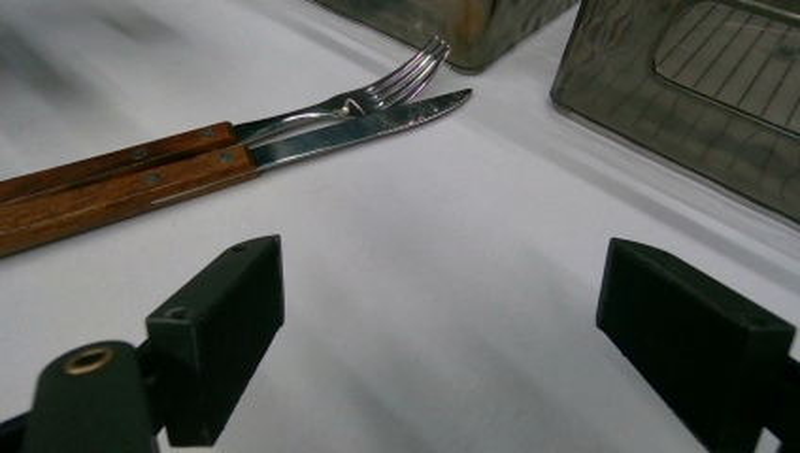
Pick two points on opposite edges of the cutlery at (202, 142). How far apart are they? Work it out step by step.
Physical size ≈ 17.5 cm
Edge pixels: (49, 194), (443, 62)
Apparent size = √((443 − 49)² + (194 − 62)²) = 416 px
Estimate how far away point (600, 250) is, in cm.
14.6
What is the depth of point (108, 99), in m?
0.200
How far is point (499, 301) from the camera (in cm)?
13.4
